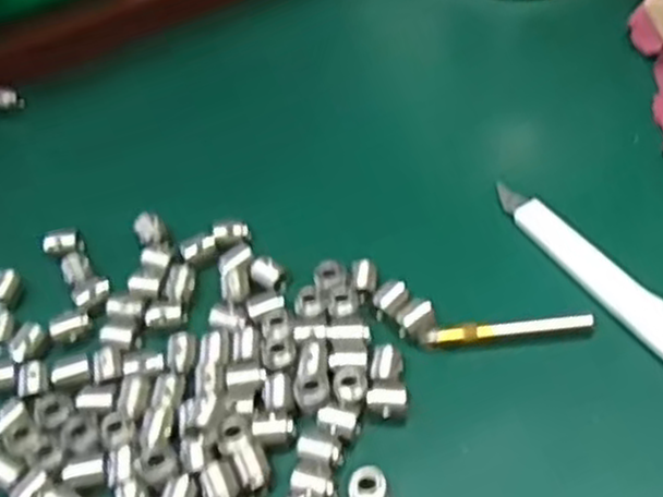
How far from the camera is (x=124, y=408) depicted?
1.288ft

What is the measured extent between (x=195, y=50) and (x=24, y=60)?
11.6 cm

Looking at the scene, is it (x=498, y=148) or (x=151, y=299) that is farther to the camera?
(x=498, y=148)

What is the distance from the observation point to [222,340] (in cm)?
41.3

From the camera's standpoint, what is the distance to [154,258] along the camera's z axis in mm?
451

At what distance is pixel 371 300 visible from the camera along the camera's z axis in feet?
1.381

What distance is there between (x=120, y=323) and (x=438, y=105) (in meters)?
0.266

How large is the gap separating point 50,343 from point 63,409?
0.044 m

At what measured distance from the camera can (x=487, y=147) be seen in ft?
1.751

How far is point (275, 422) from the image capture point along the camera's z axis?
14.81 inches

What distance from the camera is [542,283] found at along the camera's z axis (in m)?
0.440

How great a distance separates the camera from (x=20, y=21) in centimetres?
60.6

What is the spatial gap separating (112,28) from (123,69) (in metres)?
0.038

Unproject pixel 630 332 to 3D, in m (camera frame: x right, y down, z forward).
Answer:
(0.143, 0.040, 0.401)

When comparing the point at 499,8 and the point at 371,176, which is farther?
the point at 499,8

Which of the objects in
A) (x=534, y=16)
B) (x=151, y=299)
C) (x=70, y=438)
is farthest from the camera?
(x=534, y=16)

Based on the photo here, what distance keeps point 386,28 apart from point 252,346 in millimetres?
306

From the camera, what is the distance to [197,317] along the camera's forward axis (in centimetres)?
42.6

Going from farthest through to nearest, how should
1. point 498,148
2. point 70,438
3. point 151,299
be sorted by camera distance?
1. point 498,148
2. point 151,299
3. point 70,438

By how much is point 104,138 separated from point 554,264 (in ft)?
1.004

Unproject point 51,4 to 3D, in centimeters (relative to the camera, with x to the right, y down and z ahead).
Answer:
(-19.8, -17.3, 61.5)

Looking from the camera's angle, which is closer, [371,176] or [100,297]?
[100,297]

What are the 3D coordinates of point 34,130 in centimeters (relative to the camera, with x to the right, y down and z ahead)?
(-19.2, -7.7, 56.3)
